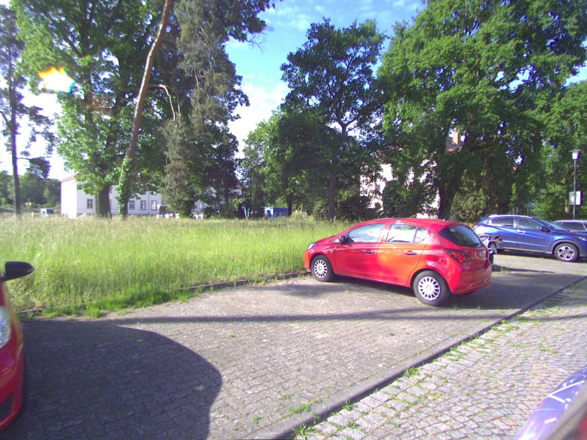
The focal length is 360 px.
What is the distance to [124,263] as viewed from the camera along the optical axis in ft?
22.1

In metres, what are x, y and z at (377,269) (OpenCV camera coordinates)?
(1.65, 0.94, 7.36)

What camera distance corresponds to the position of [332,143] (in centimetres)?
2742

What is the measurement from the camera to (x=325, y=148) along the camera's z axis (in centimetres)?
2714

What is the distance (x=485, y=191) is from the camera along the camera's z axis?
167ft

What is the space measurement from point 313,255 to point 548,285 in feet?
17.2

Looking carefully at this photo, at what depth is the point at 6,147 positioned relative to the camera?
3639 centimetres

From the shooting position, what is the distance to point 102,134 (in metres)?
25.9

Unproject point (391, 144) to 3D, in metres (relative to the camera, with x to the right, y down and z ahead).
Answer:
(8.34, -6.22, 31.79)

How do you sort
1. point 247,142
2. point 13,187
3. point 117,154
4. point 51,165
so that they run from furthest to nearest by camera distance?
point 247,142, point 51,165, point 13,187, point 117,154

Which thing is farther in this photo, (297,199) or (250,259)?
(297,199)

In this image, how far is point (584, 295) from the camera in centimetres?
772

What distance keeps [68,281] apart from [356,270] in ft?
17.7

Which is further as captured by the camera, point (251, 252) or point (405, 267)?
point (251, 252)

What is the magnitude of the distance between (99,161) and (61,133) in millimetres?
4020

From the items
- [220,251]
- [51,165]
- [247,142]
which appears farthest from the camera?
[247,142]

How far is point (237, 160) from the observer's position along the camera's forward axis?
56.7 m

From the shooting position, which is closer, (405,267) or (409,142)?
(405,267)

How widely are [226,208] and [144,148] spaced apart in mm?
25613

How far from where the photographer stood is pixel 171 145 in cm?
2130

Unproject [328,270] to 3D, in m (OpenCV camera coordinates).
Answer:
(0.76, 1.09, 8.24)

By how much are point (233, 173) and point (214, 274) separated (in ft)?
156

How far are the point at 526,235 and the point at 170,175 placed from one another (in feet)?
59.8
